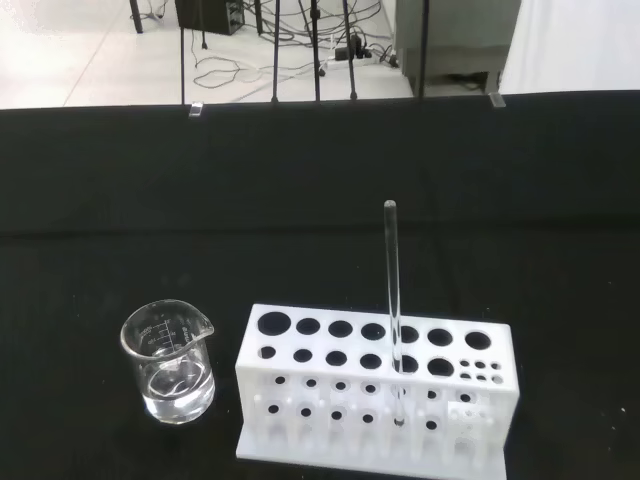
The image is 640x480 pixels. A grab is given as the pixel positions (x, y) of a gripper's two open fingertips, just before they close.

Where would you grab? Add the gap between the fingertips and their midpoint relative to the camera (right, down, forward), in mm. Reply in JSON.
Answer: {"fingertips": [[118, 366], [220, 332]], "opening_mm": 90, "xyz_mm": [-134, 95, 540]}

